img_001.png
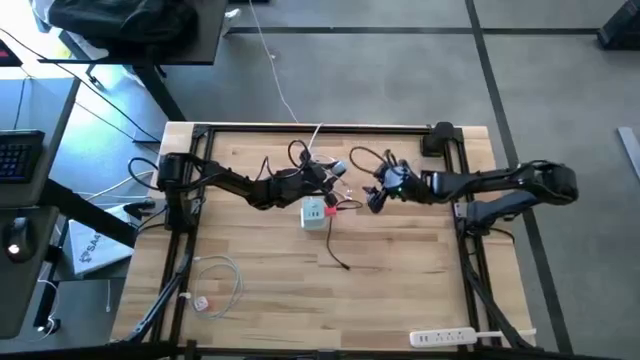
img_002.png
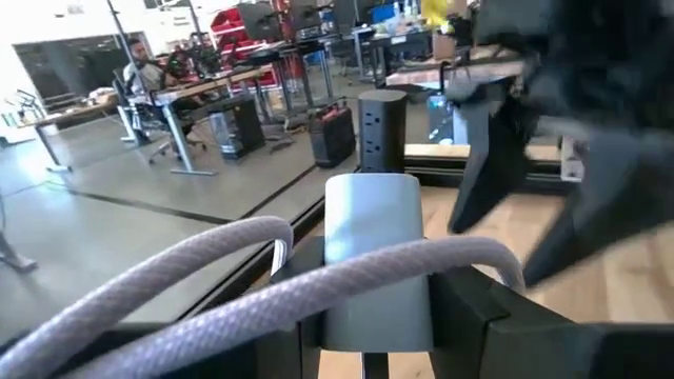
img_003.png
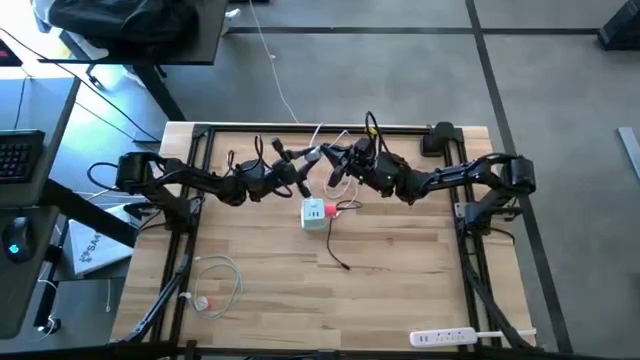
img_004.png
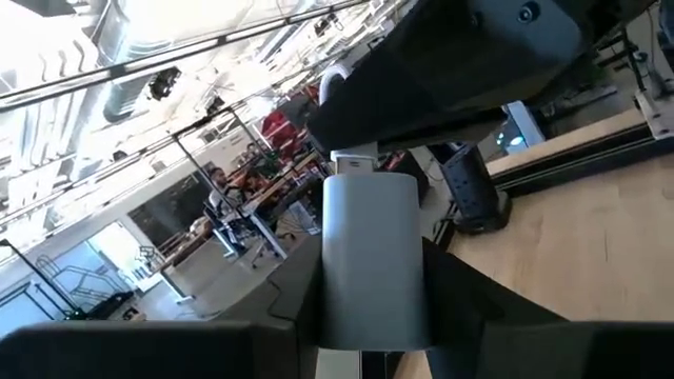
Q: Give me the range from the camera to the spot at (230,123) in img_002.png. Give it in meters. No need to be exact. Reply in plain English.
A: Maybe 3.3 m.
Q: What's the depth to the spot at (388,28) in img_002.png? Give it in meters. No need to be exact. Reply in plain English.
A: Maybe 3.6 m.
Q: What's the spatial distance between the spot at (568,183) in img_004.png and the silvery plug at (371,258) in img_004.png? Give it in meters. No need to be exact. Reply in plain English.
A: Roughly 0.5 m in a straight line.
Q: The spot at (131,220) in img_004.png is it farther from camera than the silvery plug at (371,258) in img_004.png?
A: yes
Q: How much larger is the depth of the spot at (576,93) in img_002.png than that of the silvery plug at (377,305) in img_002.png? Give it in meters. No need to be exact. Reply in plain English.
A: My estimate is 0.1 m.
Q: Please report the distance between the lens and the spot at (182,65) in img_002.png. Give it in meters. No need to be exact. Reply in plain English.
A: Estimated at 3.3 m.
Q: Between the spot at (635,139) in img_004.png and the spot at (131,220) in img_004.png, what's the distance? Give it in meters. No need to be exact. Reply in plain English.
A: The distance is about 5.0 m.
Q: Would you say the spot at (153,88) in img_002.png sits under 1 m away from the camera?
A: no
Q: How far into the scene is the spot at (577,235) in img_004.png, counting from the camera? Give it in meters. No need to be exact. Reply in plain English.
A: 0.4 m, roughly.
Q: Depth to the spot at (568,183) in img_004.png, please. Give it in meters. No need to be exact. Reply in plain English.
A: Close to 0.5 m.
